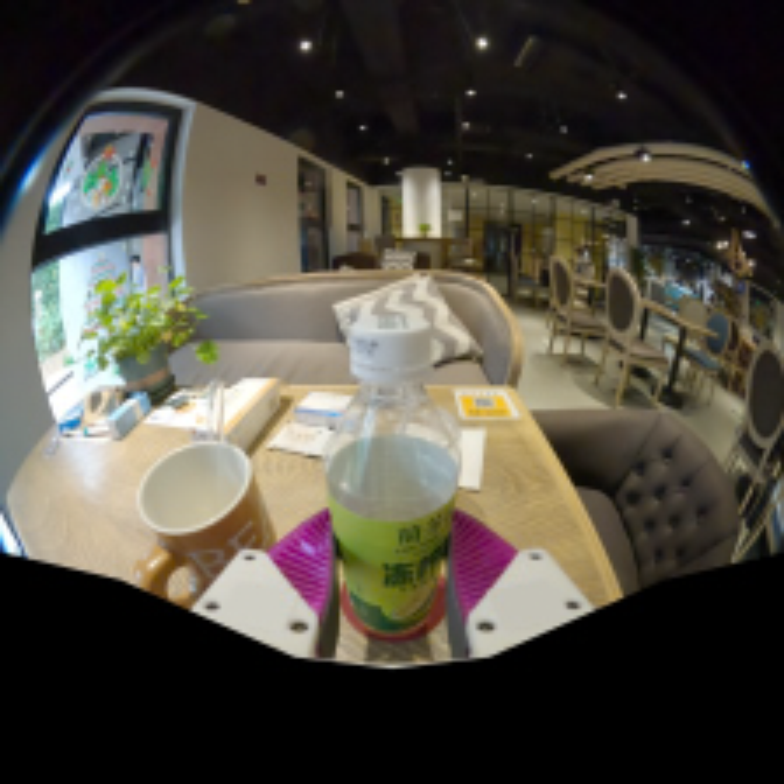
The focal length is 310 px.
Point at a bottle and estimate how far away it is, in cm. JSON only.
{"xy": [393, 460], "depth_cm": 9.3}
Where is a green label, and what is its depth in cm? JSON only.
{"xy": [390, 568], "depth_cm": 10.6}
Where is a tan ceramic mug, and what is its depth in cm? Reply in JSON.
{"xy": [201, 502], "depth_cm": 18.8}
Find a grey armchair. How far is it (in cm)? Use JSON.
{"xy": [631, 460], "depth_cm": 54.9}
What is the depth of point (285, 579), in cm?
8.0
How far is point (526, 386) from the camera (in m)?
2.174
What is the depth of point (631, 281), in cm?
146.9
